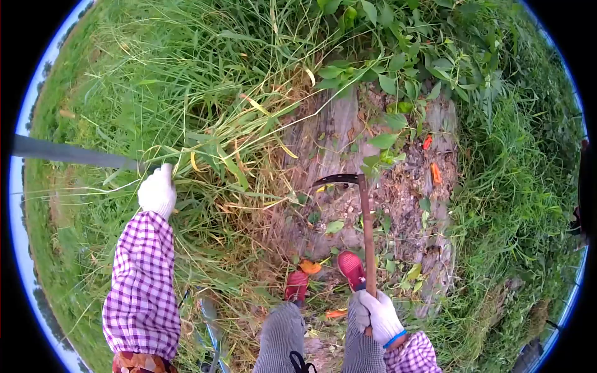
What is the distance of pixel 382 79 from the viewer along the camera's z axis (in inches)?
12.30

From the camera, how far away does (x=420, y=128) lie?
2.449 feet

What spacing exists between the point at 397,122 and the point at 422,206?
585 millimetres

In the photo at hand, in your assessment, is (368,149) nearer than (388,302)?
No

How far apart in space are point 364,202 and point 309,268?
417mm

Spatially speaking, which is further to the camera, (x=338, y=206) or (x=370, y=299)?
(x=338, y=206)

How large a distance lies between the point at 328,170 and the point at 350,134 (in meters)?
0.18

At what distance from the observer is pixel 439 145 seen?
761mm

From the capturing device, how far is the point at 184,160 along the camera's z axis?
0.34m

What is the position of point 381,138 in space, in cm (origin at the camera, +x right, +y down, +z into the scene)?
(16.4, -11.3, 35.7)

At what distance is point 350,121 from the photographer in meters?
0.75

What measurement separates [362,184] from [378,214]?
0.966ft

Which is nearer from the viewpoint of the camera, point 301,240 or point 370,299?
point 370,299

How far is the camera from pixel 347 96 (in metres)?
0.72

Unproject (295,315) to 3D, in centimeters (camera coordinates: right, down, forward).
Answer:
(-2.3, 48.1, 64.4)

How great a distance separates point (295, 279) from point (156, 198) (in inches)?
25.90

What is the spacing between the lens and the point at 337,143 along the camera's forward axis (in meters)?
0.74

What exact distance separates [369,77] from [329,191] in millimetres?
483

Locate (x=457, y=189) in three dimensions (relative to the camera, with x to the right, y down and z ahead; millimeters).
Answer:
(813, -22, 757)

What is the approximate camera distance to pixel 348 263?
69.2 cm

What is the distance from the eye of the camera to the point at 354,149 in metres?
0.75
